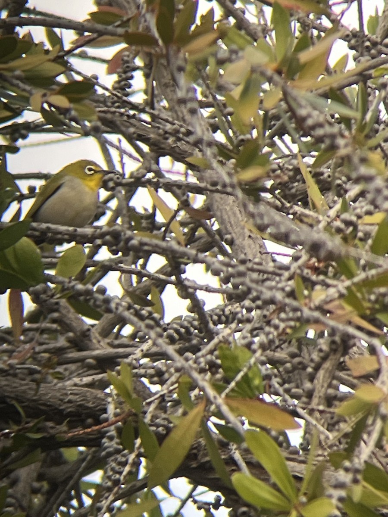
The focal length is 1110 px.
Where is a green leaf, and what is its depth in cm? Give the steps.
Location: (176, 446)
Endpoints: (150, 488), (204, 400)
Size in the image = sqrt((204 - 150)^2 + (488 - 400)^2) = 103 px
Real size: about 7.7 cm
Depth = focal length * real size / size in the image = 1110 * 7.7 / 103 = 83.0 cm
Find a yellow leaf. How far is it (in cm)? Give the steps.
Location: (262, 413)
Endpoints: (224, 400), (300, 426)
Size in the image = sqrt((300 - 224)^2 + (426 - 400)^2) = 80 px
Real size: about 5.9 cm
Depth = focal length * real size / size in the image = 1110 * 5.9 / 80 = 81.9 cm
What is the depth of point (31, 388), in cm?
96.5
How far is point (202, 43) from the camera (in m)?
0.864
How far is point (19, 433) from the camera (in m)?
0.947
